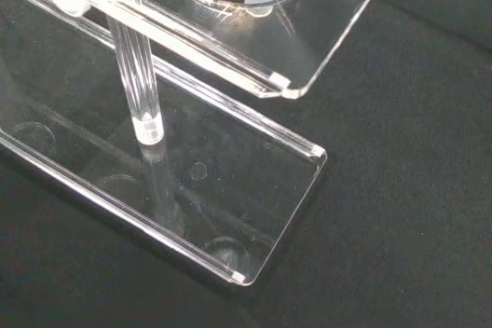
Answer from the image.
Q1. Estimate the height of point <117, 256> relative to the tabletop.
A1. 0.0 inches.

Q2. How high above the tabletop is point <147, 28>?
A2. 7.1 inches.

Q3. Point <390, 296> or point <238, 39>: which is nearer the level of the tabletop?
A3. Point <390, 296>.

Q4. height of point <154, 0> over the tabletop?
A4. 7.3 inches.

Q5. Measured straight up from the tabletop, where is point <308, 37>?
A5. 7.3 inches.

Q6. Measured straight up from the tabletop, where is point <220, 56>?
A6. 7.3 inches.

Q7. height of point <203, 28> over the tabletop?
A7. 7.3 inches.

